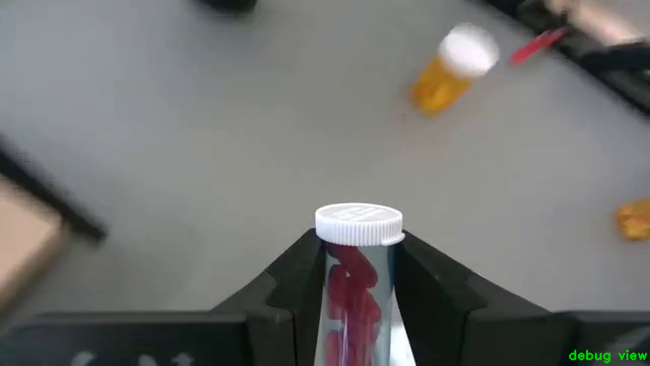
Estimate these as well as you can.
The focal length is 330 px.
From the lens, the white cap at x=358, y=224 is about 9 centimeters away.
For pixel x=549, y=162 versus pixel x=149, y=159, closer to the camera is pixel x=149, y=159.
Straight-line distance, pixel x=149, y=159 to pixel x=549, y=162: 39 centimeters.
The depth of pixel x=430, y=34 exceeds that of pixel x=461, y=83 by 11 centimeters.
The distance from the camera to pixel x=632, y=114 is 44 centimeters.
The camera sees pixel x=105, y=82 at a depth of 26 centimeters.
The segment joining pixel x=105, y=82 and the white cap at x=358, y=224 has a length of 27 centimeters.
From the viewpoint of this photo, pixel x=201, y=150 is 26 centimeters away.
